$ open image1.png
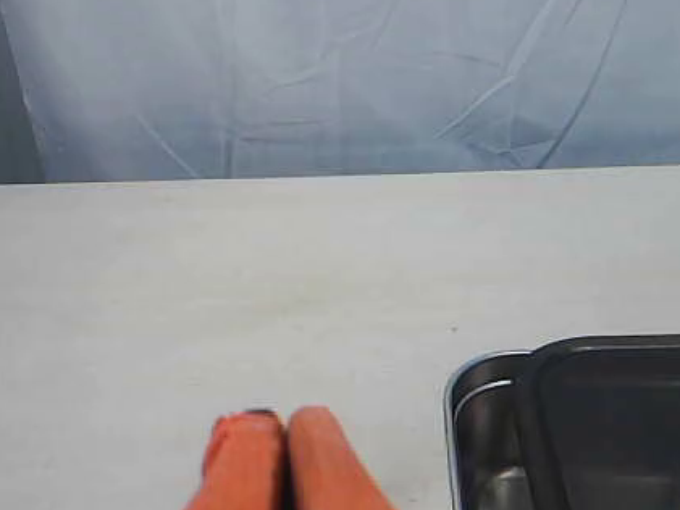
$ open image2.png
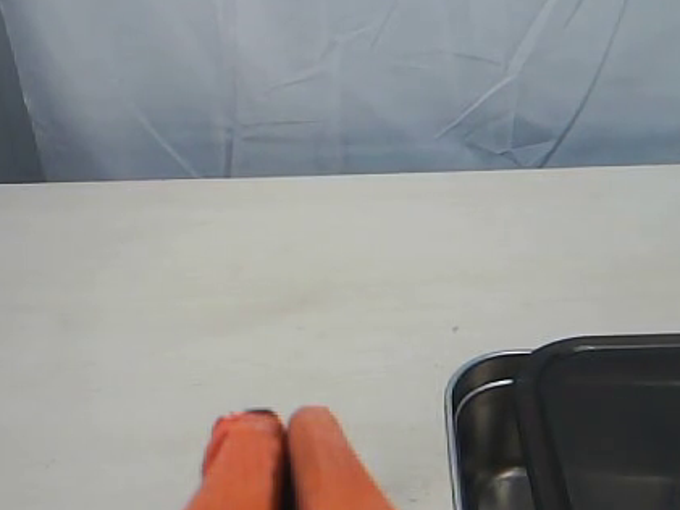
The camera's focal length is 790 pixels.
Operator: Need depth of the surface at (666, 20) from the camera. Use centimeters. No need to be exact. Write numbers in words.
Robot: sixty-nine centimetres
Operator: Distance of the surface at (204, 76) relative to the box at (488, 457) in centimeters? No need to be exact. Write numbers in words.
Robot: forty-eight centimetres
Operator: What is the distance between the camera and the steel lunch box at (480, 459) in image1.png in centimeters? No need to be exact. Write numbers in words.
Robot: thirty-seven centimetres
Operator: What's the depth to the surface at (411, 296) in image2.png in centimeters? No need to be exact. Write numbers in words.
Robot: fifty-two centimetres
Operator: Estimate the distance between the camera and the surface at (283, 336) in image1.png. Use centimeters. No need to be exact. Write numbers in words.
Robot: forty-nine centimetres
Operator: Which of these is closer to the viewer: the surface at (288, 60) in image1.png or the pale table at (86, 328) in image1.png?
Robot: the pale table at (86, 328) in image1.png
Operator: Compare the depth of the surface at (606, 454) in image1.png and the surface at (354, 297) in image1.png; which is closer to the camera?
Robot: the surface at (606, 454) in image1.png
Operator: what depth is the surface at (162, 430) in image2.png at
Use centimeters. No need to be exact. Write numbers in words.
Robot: forty-two centimetres
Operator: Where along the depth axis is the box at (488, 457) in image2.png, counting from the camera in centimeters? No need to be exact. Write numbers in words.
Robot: thirty-seven centimetres
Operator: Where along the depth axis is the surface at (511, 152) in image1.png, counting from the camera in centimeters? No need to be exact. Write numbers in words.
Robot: seventy-five centimetres
